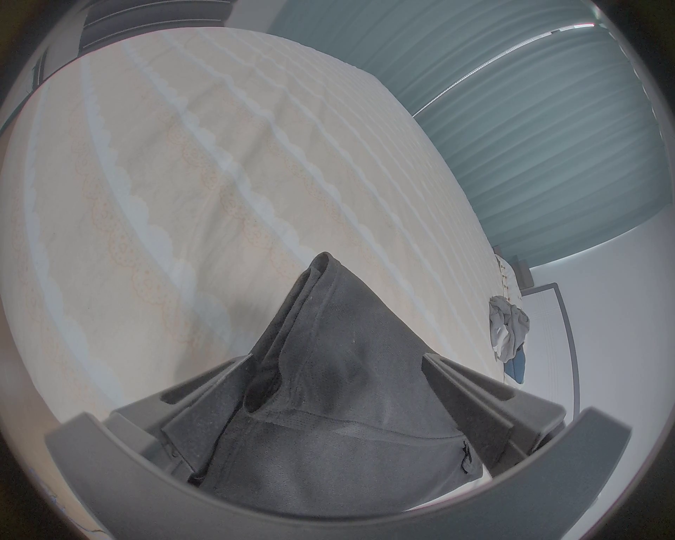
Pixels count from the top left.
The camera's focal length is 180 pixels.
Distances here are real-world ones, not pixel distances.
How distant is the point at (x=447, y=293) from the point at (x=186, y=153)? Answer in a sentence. The point at (x=186, y=153) and the point at (x=447, y=293) are 15.5 inches apart.
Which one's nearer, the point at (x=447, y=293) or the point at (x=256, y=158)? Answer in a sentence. Between the point at (x=256, y=158) and the point at (x=447, y=293), the nearer to the camera turns out to be the point at (x=256, y=158).
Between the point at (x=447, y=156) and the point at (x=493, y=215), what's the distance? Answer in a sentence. The direct distance between the point at (x=447, y=156) and the point at (x=493, y=215) works out to 22.1 inches.
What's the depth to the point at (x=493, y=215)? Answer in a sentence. Measured from the camera, the point at (x=493, y=215) is 42.3 inches away.
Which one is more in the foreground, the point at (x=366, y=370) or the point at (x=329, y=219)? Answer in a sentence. Of the point at (x=366, y=370) and the point at (x=329, y=219), the shallower in depth is the point at (x=366, y=370).
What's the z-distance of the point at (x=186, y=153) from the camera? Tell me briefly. The camera depth at the point at (x=186, y=153) is 4.0 inches.
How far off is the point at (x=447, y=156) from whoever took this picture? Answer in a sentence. From the viewpoint of this photo, the point at (x=447, y=156) is 39.5 inches away.
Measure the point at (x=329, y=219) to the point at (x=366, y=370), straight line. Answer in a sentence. In the real scene, the point at (x=329, y=219) and the point at (x=366, y=370) are separated by 5.5 inches, point to point.
